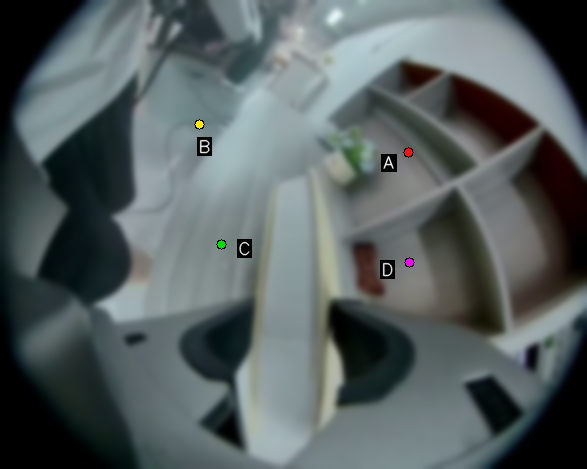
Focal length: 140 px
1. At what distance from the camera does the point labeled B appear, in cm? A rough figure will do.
71 centimeters from the camera.
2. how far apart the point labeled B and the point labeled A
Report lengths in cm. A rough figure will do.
They're about 120 centimeters apart.
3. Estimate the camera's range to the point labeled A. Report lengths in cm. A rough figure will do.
Looks like 35 centimeters.
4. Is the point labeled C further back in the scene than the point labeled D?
No.
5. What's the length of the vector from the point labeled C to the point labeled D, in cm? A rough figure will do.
Approximately 41 centimeters.
